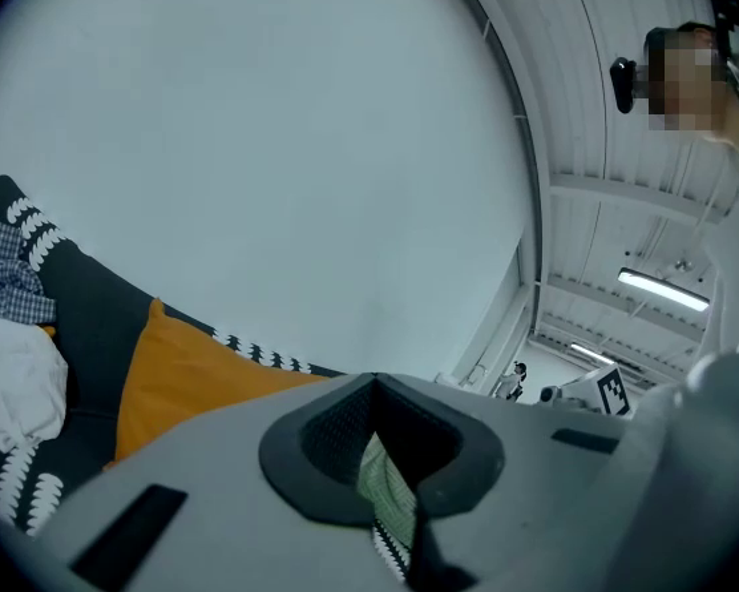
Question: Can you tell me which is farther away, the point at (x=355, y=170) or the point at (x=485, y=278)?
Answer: The point at (x=485, y=278).

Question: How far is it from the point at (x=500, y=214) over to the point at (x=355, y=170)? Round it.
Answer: 1.15 meters.

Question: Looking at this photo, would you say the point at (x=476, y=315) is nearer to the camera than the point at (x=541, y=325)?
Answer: Yes.

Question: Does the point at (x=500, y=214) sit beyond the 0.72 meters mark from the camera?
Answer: Yes.

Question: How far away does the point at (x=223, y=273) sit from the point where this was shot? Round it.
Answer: 0.41 meters.

